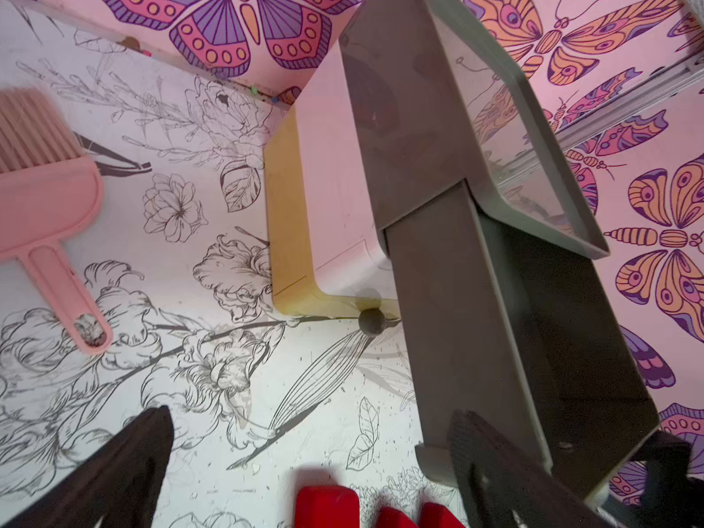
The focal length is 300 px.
Q1. How much should the end effector move right or left, up or down, and forward or back to get to the pink hand brush? No need to be exact.
A1. It needs 211 millimeters to the left, 42 millimeters up and 140 millimeters forward.

